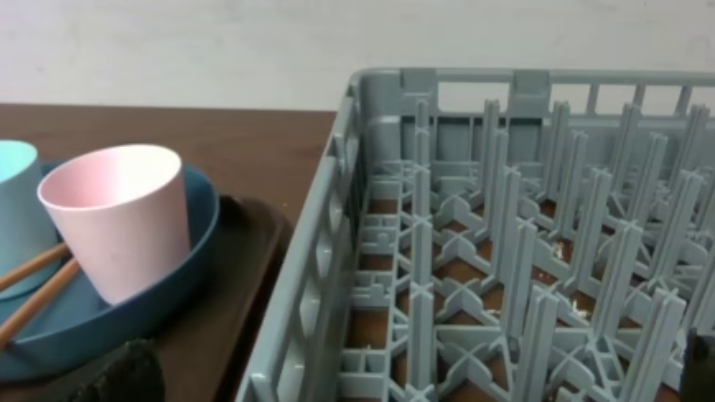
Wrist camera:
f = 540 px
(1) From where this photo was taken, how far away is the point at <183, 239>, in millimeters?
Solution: around 340 millimeters
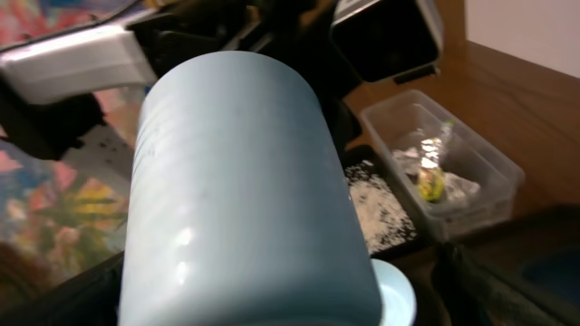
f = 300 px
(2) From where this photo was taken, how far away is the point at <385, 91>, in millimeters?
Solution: around 855 millimeters
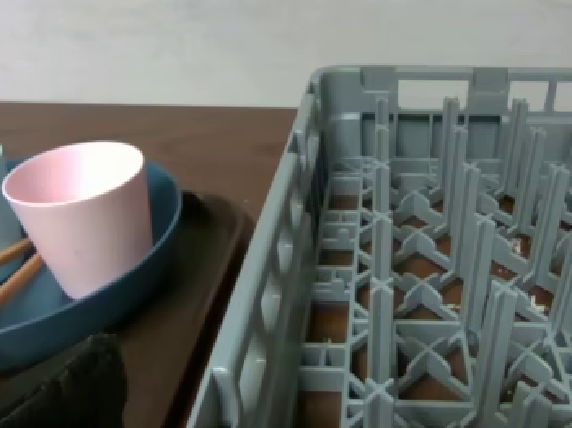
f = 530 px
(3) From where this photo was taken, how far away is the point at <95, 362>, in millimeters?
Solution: around 94 millimeters
